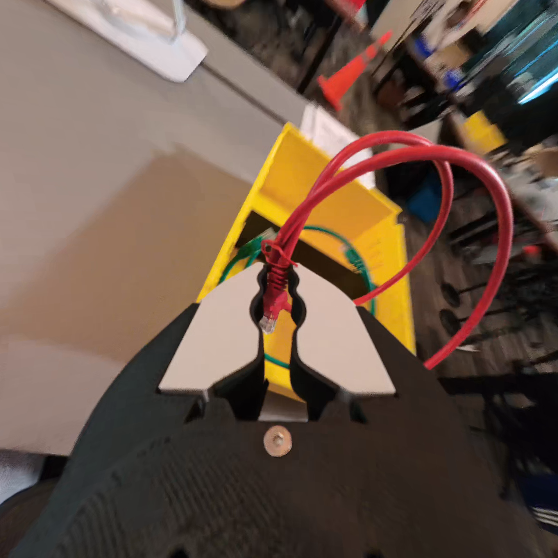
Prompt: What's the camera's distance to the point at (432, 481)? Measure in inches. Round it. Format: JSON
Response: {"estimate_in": 2}

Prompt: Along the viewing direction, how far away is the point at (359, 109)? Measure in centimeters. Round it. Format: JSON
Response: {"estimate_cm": 303}

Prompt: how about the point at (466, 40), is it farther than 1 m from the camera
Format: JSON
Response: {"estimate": true}

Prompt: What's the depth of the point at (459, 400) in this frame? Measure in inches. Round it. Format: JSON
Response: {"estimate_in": 62}

